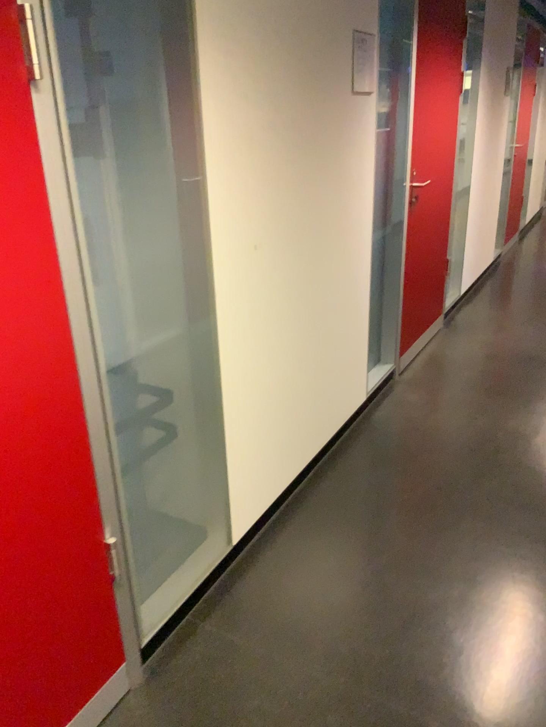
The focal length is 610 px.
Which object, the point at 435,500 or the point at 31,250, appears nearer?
the point at 31,250

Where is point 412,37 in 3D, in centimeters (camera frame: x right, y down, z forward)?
(66, -150, 285)

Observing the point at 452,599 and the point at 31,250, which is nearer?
the point at 31,250

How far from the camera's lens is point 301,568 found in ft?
6.75

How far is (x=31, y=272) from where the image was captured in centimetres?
116

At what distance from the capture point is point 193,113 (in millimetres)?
1562

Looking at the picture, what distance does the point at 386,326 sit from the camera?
317 centimetres

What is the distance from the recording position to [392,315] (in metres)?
3.22

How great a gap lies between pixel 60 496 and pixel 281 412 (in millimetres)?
1044

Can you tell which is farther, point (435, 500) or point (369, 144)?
point (369, 144)

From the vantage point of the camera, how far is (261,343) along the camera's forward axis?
6.60ft

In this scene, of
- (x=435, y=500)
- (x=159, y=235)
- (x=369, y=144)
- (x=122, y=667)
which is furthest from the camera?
(x=369, y=144)

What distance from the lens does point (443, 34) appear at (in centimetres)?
326

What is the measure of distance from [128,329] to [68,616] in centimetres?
67

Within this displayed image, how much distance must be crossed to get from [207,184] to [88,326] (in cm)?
56

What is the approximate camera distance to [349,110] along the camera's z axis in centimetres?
232

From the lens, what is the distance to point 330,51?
6.83 ft

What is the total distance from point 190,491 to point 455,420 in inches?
65.3

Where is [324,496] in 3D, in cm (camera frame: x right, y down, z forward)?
(21, 57, 244)

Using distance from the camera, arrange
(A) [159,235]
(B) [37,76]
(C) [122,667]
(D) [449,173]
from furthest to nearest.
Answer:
(D) [449,173] > (C) [122,667] > (A) [159,235] > (B) [37,76]

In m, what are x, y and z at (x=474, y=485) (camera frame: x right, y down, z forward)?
(0.83, 0.53, 2.47)

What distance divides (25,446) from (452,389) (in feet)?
8.47

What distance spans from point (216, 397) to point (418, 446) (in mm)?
1275
